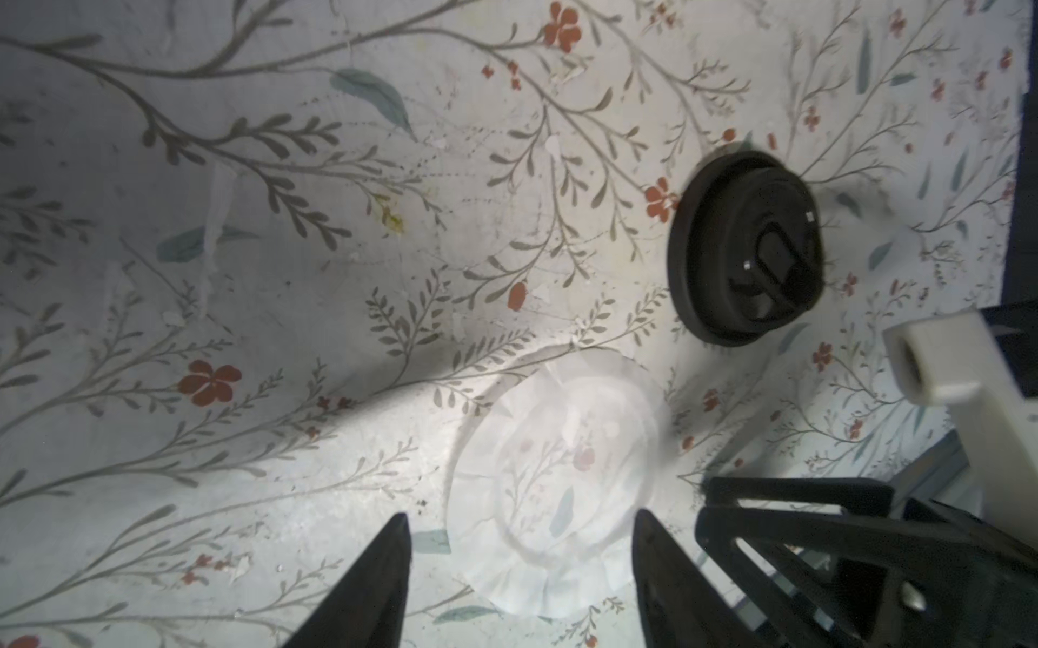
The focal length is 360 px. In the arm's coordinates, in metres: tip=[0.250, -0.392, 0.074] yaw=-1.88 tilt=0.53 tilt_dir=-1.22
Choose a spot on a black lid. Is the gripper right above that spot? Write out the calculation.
Black lid: pixel (744, 248)
Where the gripper would land: (464, 447)
Offset right in the picture: about 0.123 m
Offset up in the picture: about 0.071 m
Picture right, in the arm's axes = (cos(yaw), sin(yaw)) = (cos(-1.88), sin(-1.88)) = (-0.304, -0.953)
Picture up, in the arm's axes = (-sin(yaw), cos(yaw)) = (0.953, -0.304)
Move = offset right * picture right + offset up * picture up = 0.123 * (-0.304, -0.953) + 0.071 * (0.953, -0.304) = (0.030, -0.139) m
New position = tip + move = (0.250, -0.392) + (0.030, -0.139) = (0.280, -0.531) m
Distance to move = sqrt(0.030^2 + (-0.139)^2) = 0.142 m
Lined up (within 0.02 m)? 0.142 >= 0.02, so no
